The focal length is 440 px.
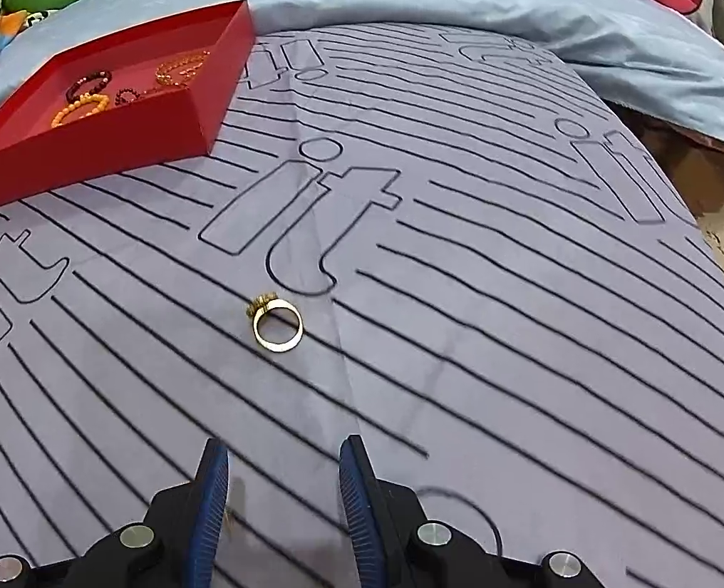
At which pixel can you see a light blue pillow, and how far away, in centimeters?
[494, 1], 39.8 centimeters

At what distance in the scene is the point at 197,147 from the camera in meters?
0.253

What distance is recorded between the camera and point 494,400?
6.14 inches

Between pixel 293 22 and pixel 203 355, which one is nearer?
pixel 203 355

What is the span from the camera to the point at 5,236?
23.5 centimetres

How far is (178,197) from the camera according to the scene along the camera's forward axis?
0.235m

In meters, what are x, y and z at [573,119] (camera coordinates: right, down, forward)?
(0.157, -0.128, 0.278)

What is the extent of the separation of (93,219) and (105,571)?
0.235 metres

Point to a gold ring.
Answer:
(277, 325)

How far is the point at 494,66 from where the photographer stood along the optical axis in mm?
332

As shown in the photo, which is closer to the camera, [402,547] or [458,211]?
[402,547]

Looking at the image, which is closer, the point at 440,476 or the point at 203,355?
the point at 440,476

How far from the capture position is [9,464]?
5.46 inches

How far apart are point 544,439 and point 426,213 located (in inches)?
4.72

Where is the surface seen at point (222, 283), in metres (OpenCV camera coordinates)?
(-0.063, -0.005, 0.195)

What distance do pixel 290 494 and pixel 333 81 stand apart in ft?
0.956

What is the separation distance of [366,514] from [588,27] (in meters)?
0.546

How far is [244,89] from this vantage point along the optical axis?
320 mm

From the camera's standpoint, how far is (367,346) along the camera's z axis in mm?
172
